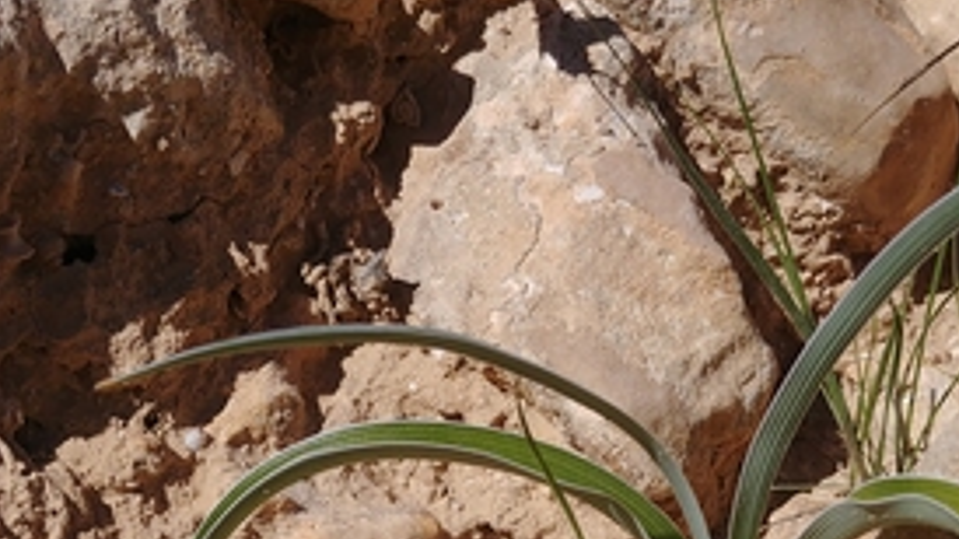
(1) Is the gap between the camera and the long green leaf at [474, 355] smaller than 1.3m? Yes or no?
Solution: yes
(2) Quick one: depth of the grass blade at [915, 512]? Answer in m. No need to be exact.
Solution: 0.60m
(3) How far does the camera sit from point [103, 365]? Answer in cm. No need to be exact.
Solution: 68cm
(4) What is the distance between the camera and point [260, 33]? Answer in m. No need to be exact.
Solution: 0.70m
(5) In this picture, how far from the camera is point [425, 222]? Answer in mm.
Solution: 712mm
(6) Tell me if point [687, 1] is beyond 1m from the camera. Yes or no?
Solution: no
